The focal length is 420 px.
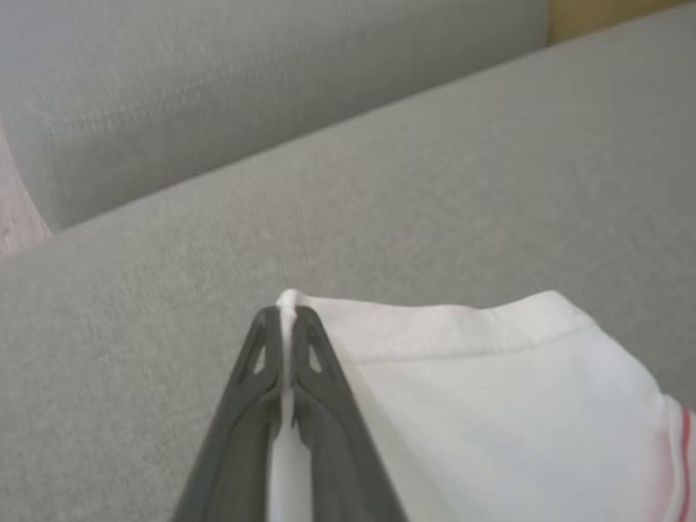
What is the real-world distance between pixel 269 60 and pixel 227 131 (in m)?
0.07

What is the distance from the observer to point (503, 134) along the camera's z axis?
24.3 cm

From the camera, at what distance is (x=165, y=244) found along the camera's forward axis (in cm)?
19.4

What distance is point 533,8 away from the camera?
0.47m

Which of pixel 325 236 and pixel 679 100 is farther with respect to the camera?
pixel 679 100

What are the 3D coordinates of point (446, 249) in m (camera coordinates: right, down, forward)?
(0.043, -0.005, 0.194)

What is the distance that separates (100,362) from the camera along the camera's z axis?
157 mm

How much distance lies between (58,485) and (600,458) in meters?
0.19

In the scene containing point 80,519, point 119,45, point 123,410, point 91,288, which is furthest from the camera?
point 119,45

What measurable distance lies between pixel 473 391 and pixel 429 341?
0.074 feet

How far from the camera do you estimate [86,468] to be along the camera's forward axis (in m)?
0.13

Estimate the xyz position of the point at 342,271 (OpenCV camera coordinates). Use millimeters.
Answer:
(-3, 5, 185)

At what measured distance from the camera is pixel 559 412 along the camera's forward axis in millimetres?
149

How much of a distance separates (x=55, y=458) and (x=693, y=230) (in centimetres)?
28.6

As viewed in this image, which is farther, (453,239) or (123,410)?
(453,239)

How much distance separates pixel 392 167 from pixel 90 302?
16.5cm

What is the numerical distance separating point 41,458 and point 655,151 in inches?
12.56

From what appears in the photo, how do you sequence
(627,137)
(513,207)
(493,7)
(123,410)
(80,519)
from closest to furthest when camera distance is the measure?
(80,519) < (123,410) < (513,207) < (627,137) < (493,7)

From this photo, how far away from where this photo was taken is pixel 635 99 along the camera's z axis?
264 millimetres

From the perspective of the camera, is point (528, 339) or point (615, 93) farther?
point (615, 93)

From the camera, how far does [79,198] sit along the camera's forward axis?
315mm

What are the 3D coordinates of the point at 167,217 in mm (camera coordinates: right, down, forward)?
(-94, -23, 207)

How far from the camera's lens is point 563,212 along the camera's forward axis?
0.21m
